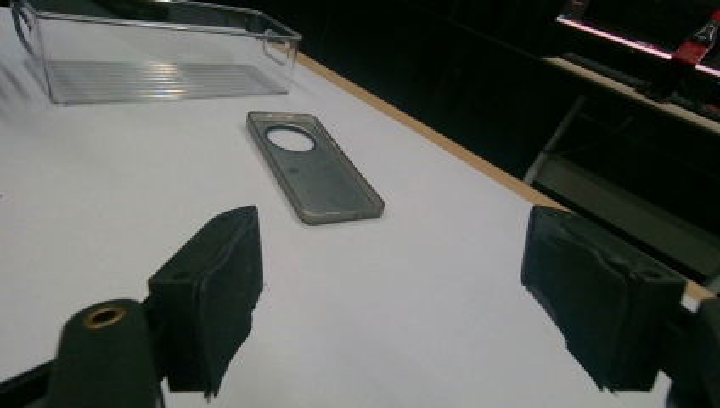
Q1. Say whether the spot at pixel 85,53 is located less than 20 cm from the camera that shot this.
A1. No

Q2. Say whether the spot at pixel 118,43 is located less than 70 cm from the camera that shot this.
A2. Yes

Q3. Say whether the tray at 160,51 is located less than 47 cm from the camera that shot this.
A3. Yes

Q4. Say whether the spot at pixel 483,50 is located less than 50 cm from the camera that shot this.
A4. No

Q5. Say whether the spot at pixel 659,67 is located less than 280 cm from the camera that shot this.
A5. Yes

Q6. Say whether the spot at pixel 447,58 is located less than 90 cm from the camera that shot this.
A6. No

